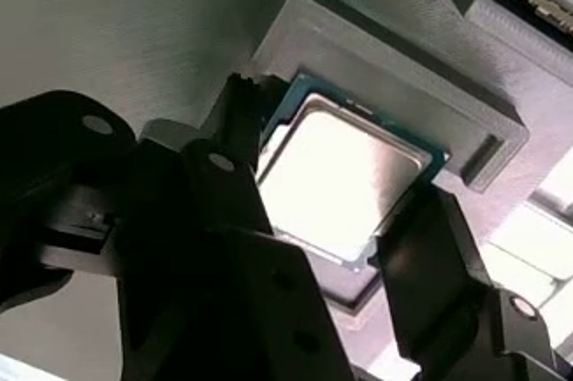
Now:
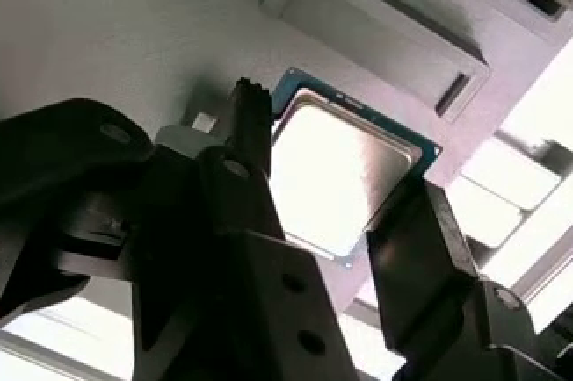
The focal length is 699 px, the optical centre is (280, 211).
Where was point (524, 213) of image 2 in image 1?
[558, 282]
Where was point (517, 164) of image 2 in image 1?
[552, 229]
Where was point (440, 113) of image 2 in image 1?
[466, 180]
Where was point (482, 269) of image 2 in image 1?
hidden
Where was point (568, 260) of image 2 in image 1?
out of view
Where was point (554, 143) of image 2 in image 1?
out of view
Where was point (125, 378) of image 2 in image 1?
out of view
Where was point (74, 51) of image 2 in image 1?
hidden
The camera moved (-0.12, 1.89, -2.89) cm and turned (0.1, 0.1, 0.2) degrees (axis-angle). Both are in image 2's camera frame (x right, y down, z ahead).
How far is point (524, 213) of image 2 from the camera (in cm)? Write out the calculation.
Same point in image 1: (558, 282)
Lens distortion: small
Without the rotation = (558, 282) rotated by (-0.1, -0.1, -0.2) degrees = (557, 282)
Shift in y = 282 - 213 = 69 px
Pixels from centre = 282 - 211 = 71 px
Depth = (focal length × move down - pixels from centre × move ahead) / shift = (699 × 1.89 - 71 × (-2.89)) / 69 = (1321.11 - (-205.19)) / 69 = 1526.3 / 69 = 22.1 cm
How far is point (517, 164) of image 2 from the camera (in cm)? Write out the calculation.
Same point in image 1: (552, 229)
Lens distortion: small
Without the rotation = (552, 229) rotated by (-0.1, -0.1, -0.2) degrees = (551, 229)
Shift in y = 229 - 164 = 65 px
Pixels from centre = 229 - 211 = 18 px
Depth = (focal length × move down - pixels from centre × move ahead) / shift = (699 × 1.89 - 18 × (-2.89)) / 65 = (1321.11 - (-52.02)) / 65 = 1373.13 / 65 = 21.1 cm
